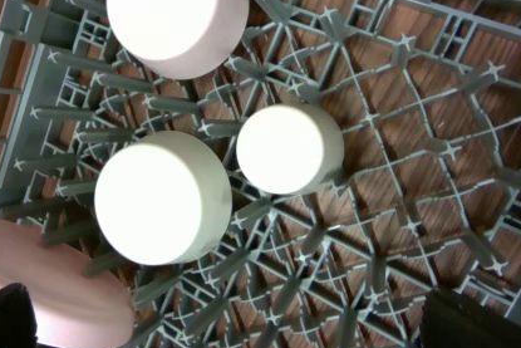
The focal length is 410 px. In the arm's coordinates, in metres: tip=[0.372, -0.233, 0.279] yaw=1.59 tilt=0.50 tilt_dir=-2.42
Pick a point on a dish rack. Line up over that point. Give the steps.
Dish rack: at (448, 39)
Spot straight below the gripper: (329, 186)
Offset right in the picture ≈ 0.087 m
Offset up in the picture ≈ 0.117 m
Picture right, in the arm's axes = (cos(yaw), sin(yaw)) = (cos(1.59), sin(1.59)) = (-0.019, 1.000)
Picture up, in the arm's axes = (-sin(yaw), cos(yaw)) = (-1.000, -0.019)
Move = offset right * picture right + offset up * picture up = 0.087 * (-0.019, 1.000) + 0.117 * (-1.000, -0.019) = (-0.119, 0.085) m
Target = tip + move = (0.372, -0.233) + (-0.119, 0.085) = (0.253, -0.148) m
Distance to move = sqrt((-0.119)^2 + 0.085^2) = 0.146 m
Already lined up (within 0.02 m)? 0.146 >= 0.02, so no
